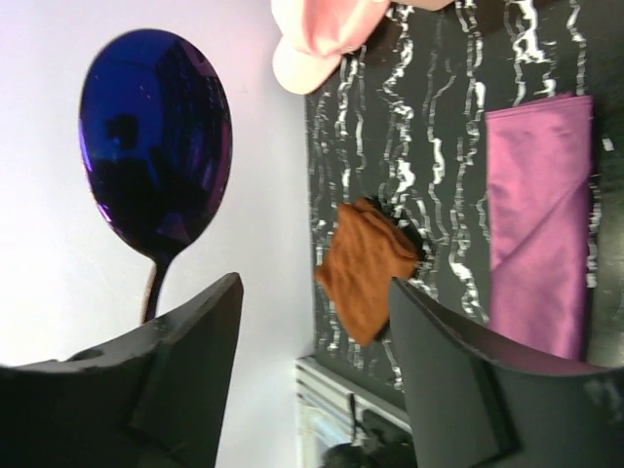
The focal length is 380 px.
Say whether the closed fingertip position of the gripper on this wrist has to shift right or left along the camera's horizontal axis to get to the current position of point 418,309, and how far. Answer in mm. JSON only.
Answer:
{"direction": "right", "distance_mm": 31}

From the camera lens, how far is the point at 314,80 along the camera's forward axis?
0.62 m

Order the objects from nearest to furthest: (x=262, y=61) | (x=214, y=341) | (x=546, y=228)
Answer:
(x=214, y=341) → (x=546, y=228) → (x=262, y=61)

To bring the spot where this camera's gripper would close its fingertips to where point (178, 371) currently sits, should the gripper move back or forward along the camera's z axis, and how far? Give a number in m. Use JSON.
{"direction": "back", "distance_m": 0.064}

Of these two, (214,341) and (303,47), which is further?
(303,47)

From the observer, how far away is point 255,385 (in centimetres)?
72.3

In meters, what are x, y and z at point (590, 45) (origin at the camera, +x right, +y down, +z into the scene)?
(0.222, -0.156, 0.305)

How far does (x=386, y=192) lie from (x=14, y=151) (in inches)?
20.09

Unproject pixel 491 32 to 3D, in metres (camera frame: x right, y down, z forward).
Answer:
(0.174, -0.204, 0.374)

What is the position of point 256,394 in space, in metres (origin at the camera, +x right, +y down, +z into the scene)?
(-0.112, 0.298, 0.726)

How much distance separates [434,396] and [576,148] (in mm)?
297

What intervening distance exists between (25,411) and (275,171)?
69.0 cm

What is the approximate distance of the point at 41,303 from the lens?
53.9 cm

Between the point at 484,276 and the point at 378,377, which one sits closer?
the point at 484,276

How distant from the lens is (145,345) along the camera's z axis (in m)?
0.08

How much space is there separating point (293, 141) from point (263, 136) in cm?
6.1

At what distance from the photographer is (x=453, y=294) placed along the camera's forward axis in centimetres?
43.5

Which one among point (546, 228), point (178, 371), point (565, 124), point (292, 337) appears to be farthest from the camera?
point (292, 337)

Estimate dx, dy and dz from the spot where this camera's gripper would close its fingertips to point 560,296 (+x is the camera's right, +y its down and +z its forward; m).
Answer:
(0.209, 0.031, 0.172)

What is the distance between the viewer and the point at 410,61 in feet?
1.53

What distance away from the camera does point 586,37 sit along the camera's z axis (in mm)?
308

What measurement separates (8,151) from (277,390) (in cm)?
58.8

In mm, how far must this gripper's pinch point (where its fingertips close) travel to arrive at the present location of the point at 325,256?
455

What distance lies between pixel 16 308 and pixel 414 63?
622 mm

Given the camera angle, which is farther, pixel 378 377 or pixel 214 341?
pixel 378 377

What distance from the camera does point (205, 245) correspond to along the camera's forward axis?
25.89 inches

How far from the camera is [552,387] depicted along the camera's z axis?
0.05m
